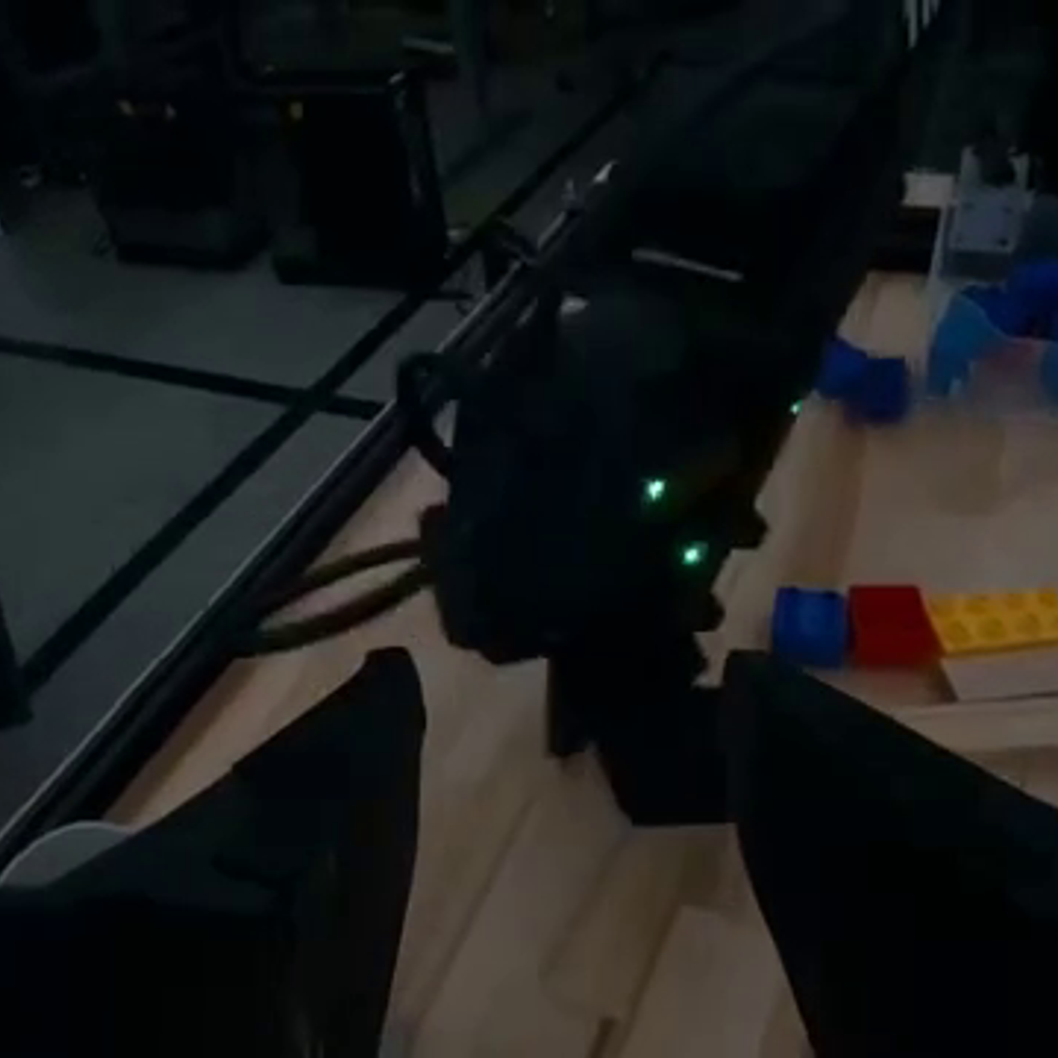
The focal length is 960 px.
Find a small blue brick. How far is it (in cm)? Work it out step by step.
Location: (806, 612)
Edges: (771, 627), (847, 627)
Span in pixels = 847 − 771 = 76 px
Actual span ≈ 3.4 cm
Depth = focal length × actual span / span in pixels = 960 × 3.4 / 76 = 42.9 cm
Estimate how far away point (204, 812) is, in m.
0.067
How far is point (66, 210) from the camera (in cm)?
342.1
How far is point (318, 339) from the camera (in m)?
2.477
